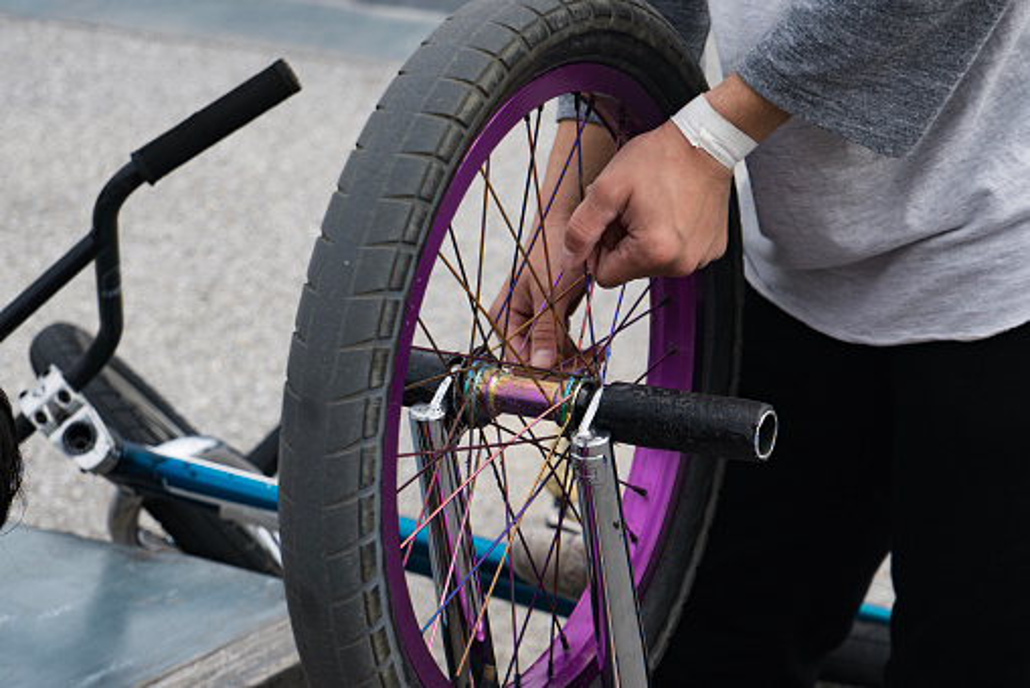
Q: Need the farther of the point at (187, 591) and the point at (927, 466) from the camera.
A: the point at (187, 591)
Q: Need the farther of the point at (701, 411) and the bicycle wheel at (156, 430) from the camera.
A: the bicycle wheel at (156, 430)
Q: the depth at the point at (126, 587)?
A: 6.5 ft
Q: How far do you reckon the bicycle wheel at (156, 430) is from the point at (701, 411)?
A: 3.3 ft
